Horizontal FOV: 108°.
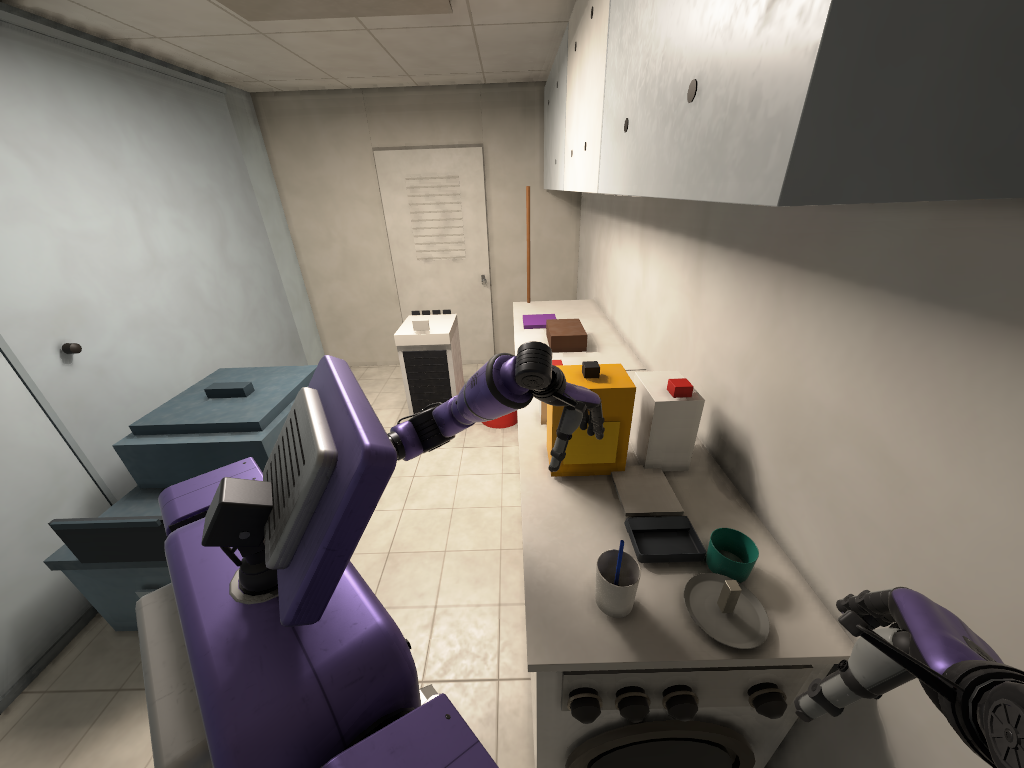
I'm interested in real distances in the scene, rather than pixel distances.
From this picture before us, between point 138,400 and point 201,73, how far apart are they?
8.120 ft

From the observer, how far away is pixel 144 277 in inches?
89.13

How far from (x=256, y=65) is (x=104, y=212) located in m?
1.513

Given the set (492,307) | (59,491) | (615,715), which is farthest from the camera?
(492,307)

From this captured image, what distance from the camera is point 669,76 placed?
795mm

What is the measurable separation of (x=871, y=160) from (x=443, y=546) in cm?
233.0

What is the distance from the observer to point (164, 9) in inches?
72.05

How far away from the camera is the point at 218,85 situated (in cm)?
298.8

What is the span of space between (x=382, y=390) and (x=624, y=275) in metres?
2.754

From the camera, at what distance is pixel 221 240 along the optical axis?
2877 mm

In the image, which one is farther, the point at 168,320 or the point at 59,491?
the point at 168,320

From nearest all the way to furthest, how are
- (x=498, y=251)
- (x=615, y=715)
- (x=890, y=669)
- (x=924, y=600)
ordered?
(x=890, y=669)
(x=924, y=600)
(x=615, y=715)
(x=498, y=251)

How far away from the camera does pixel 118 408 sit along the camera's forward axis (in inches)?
82.33

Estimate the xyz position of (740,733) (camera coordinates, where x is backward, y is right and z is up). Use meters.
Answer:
(-1.017, 0.617, -0.944)

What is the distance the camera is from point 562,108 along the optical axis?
2.309 meters

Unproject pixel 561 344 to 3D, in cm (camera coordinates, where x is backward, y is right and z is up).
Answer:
(-229.0, 30.1, 24.0)

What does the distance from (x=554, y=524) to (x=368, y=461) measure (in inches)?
34.21

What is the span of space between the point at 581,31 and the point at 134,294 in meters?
2.774

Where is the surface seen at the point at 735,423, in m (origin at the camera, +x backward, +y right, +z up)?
(-1.249, 0.742, -0.131)

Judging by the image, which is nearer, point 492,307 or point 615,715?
point 615,715

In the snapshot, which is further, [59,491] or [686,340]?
[59,491]

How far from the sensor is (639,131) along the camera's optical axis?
3.233 feet

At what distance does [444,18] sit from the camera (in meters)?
2.037
